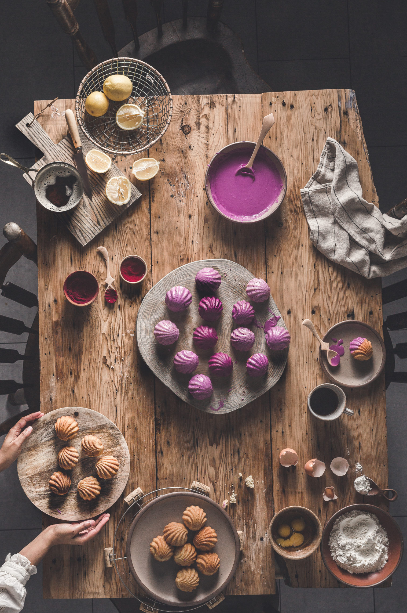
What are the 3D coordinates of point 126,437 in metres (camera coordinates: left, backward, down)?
(0.41, -2.39, 0.70)

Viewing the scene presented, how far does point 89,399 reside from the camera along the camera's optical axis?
7.91ft

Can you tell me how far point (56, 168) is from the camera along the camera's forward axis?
237cm

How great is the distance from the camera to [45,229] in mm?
2442

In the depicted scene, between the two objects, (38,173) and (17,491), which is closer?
(38,173)

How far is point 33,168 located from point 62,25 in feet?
2.26

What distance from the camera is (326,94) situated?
8.12 feet

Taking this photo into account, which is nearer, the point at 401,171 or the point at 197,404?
the point at 197,404

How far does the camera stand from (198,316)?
7.85ft

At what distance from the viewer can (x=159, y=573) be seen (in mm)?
2270

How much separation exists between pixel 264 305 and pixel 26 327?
4.45 ft

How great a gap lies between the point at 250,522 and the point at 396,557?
76 centimetres

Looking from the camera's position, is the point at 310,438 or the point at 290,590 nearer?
the point at 310,438

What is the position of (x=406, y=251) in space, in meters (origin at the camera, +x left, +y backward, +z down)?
(-1.09, -2.40, -0.30)

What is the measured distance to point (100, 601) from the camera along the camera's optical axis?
3.21 metres

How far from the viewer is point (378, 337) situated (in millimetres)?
2403

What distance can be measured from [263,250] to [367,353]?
78 centimetres

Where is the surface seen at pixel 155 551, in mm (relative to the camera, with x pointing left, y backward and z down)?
(237, -2201, 1215)

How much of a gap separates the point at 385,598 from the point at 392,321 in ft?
7.12

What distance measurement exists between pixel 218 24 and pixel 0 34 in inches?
69.4

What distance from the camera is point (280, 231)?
2.48 m
